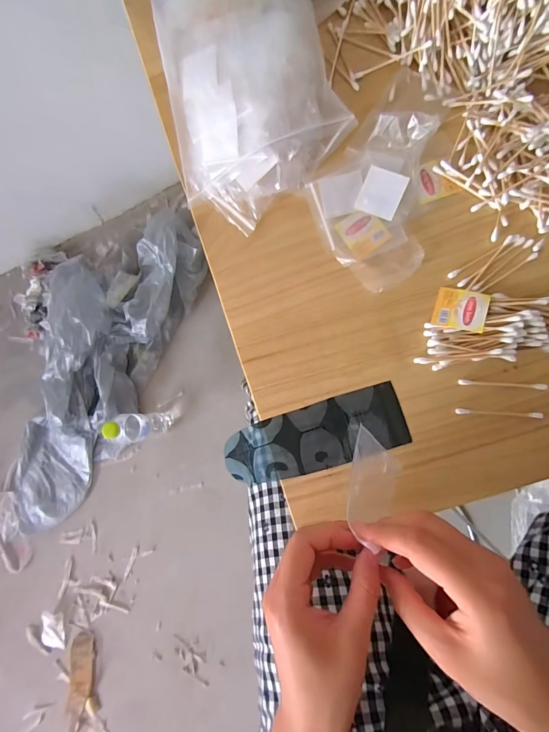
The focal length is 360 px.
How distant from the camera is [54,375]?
850 millimetres

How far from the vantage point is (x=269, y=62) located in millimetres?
310

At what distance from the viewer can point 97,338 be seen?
83.4 cm

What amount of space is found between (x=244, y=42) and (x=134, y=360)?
73.2 centimetres

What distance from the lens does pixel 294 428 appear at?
34.5cm

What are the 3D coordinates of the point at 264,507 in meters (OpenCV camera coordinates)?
(-0.011, 0.162, 0.405)

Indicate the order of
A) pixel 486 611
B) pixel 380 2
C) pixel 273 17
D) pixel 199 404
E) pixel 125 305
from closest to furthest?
pixel 486 611
pixel 273 17
pixel 380 2
pixel 125 305
pixel 199 404

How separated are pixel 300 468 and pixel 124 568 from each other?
80.5 centimetres

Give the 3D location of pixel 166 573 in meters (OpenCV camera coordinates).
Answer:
(-0.272, 0.523, 0.894)

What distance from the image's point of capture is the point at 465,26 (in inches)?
13.30

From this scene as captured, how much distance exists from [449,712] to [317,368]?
304 mm

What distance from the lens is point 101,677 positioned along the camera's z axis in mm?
894

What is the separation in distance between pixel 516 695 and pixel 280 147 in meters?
0.429

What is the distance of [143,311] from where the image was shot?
2.700ft

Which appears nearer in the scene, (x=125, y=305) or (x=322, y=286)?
(x=322, y=286)

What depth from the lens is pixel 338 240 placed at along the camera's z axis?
0.349m

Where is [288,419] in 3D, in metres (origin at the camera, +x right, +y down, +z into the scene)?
(0.014, 0.052, 0.346)

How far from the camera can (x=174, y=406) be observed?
0.913 metres

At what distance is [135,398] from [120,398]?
0.037 m

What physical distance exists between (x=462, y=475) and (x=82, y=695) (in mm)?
1127

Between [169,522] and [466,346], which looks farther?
[169,522]

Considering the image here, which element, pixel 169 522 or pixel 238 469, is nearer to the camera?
pixel 238 469

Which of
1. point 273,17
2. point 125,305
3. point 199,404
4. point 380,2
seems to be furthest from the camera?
point 199,404
